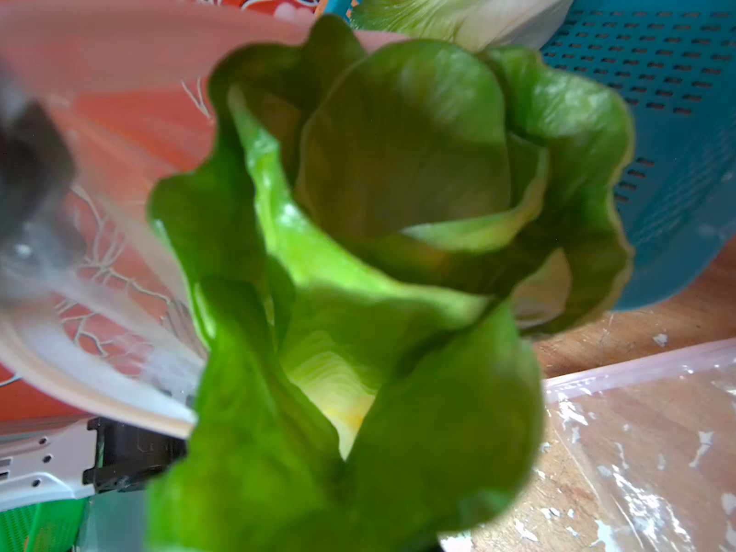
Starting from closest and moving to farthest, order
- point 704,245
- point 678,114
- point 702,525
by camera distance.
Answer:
point 704,245
point 702,525
point 678,114

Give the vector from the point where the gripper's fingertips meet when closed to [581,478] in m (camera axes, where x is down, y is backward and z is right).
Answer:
(0.075, -0.119, 0.144)

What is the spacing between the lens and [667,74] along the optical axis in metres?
0.23

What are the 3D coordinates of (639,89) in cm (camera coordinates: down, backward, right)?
(-13.0, -24.0, 20.2)

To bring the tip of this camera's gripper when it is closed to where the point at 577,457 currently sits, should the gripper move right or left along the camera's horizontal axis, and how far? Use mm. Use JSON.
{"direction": "right", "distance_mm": 144}

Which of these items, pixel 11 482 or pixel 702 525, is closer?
pixel 702 525

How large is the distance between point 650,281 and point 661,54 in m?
0.21

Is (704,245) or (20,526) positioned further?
(20,526)

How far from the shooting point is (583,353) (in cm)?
22.7

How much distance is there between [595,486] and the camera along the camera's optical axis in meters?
0.21

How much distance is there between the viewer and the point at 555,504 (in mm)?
219

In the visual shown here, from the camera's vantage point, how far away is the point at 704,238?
12.8cm

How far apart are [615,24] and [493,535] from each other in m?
0.38

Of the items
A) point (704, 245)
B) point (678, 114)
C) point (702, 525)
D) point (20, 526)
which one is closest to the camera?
point (704, 245)

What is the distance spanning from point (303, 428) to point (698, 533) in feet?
0.82

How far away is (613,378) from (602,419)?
26mm

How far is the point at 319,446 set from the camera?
0.213ft

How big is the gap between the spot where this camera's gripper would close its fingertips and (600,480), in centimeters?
20.3

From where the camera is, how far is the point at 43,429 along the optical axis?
0.934 ft

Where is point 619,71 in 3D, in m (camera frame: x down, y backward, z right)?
(-0.148, -0.249, 0.195)

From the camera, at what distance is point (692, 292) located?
0.669 feet

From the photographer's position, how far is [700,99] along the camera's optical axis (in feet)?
0.72

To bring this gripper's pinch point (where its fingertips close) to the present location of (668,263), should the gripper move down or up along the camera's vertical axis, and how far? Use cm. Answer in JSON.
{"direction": "up", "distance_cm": 5.3}

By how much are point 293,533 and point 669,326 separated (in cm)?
25.3

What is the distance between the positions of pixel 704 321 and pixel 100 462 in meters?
0.50

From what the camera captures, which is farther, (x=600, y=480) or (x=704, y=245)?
(x=600, y=480)

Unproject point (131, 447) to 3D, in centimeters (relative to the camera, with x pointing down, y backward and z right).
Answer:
(16.5, -30.9, -24.6)
